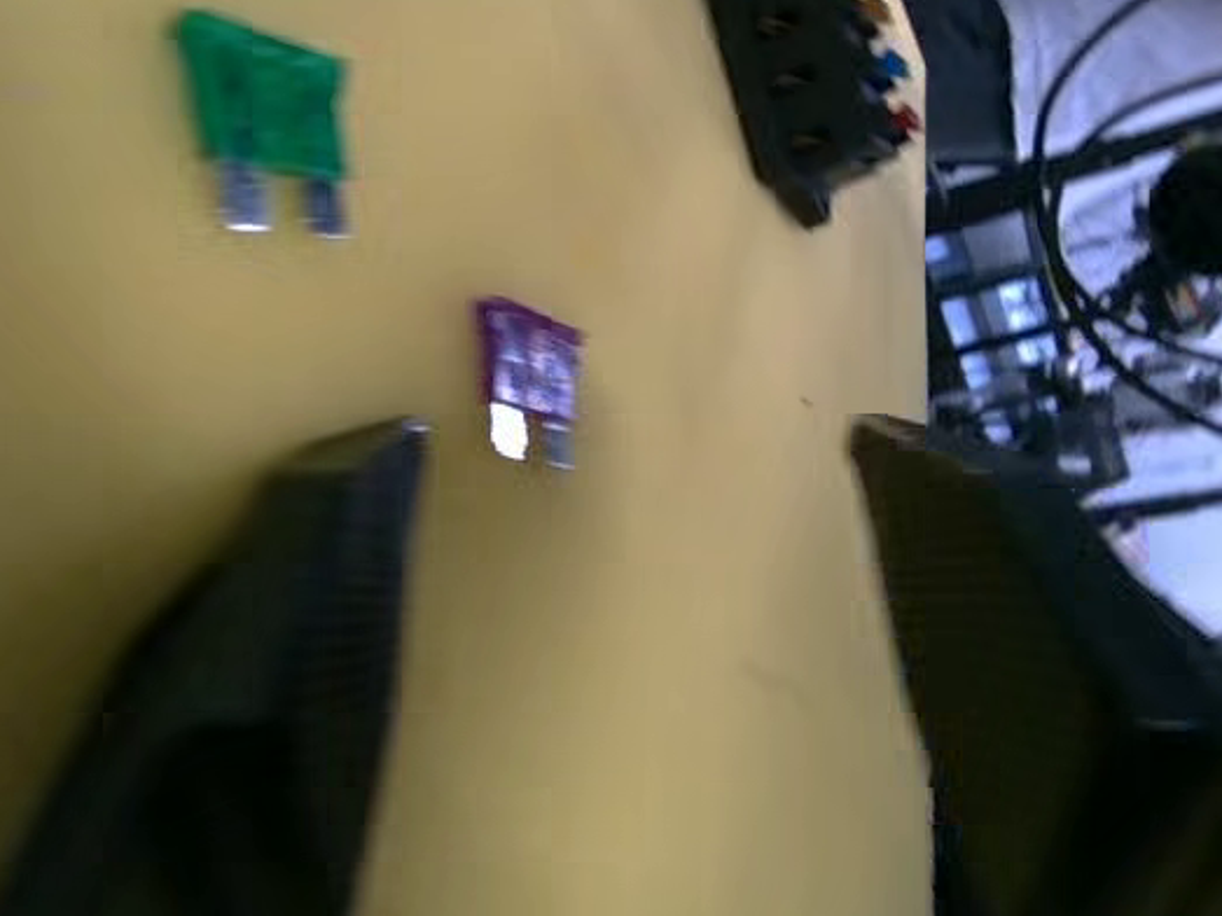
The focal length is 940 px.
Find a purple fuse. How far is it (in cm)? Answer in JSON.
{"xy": [531, 375], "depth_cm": 12.4}
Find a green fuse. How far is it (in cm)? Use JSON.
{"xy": [265, 106], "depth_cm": 9.6}
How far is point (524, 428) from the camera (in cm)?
12.1
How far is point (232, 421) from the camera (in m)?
0.085
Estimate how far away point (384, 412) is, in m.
0.101
